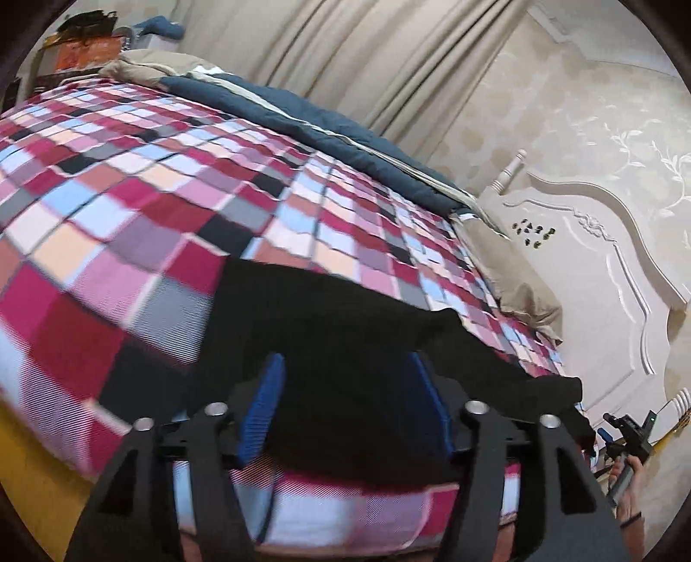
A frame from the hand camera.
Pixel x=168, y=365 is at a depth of 14.5 centimeters.
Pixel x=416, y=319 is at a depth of 30.7 centimeters.
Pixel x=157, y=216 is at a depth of 21.9 centimeters.
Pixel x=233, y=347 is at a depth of 17.8 centimeters.
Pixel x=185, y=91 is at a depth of 56.0 centimeters.
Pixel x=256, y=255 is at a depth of 26.9 centimeters.
